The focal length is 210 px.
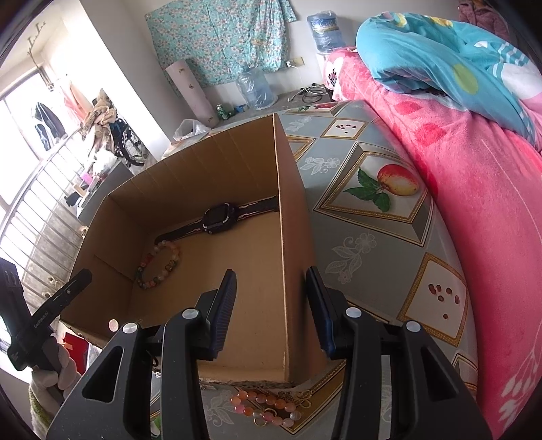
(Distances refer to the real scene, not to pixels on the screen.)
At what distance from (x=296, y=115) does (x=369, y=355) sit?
0.44 meters

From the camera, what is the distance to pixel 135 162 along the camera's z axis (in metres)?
1.80

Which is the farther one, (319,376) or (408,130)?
(408,130)

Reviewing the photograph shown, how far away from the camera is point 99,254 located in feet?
0.78

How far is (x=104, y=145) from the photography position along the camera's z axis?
1377 mm

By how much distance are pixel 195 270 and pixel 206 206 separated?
94 millimetres

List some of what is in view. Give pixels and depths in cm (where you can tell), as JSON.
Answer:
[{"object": "pink blanket", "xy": [474, 202]}, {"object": "table", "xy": [373, 237], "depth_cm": 18.9}, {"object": "pink-orange bead bracelet", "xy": [268, 408]}, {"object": "watch", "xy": [216, 216], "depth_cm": 27.9}]

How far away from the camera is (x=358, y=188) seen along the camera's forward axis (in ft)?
0.76

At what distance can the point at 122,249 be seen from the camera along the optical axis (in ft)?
0.92

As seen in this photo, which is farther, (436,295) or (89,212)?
(89,212)

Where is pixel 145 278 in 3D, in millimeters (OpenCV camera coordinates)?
(-196, 87, 282)

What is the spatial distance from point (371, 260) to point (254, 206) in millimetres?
163

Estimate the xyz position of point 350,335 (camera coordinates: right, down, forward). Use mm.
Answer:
(31, 43, 67)

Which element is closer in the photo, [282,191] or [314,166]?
[282,191]

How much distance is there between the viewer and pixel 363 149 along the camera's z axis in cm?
26.2

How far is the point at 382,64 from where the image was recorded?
0.23 m

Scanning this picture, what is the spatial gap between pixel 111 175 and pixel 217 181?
56.37 inches

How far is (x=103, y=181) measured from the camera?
3.677 feet
